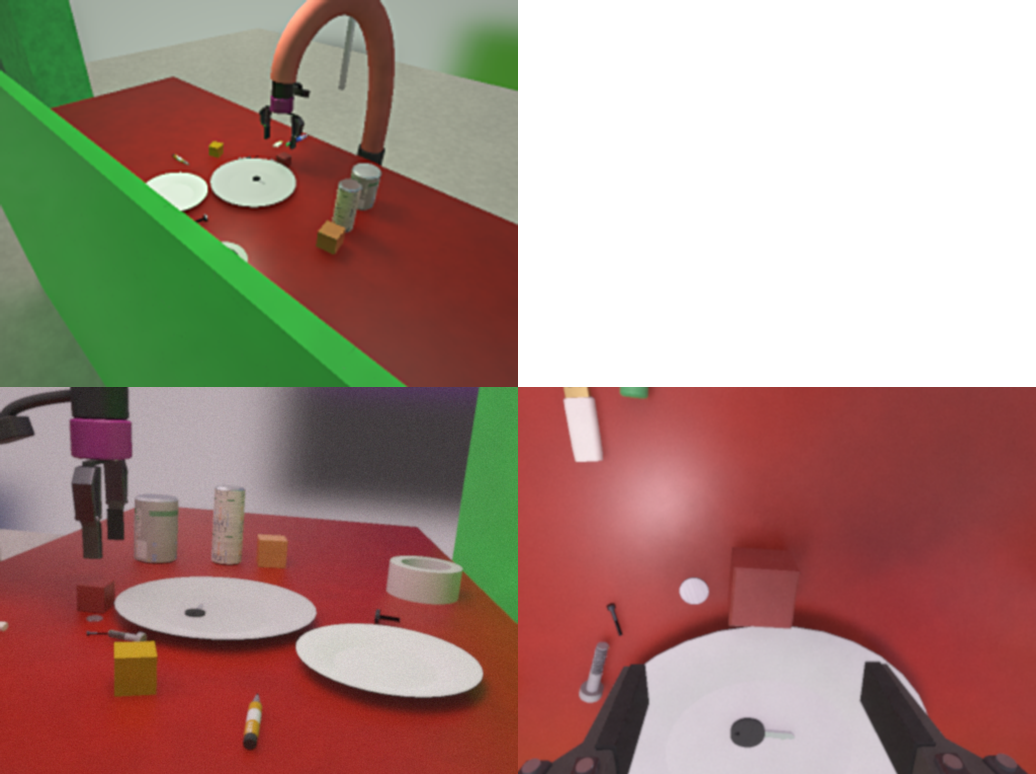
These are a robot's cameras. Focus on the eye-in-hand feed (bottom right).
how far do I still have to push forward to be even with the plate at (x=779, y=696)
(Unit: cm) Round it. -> Approximately 8 centimeters.
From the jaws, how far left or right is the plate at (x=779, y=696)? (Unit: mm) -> About 26 millimeters to the right.
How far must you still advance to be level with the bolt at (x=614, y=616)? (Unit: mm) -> 75 millimeters along the approach axis.
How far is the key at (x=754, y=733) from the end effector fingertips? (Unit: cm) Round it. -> approx 13 centimeters
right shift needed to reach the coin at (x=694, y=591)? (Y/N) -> N.
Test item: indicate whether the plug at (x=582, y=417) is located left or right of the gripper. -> The plug at (x=582, y=417)? left.
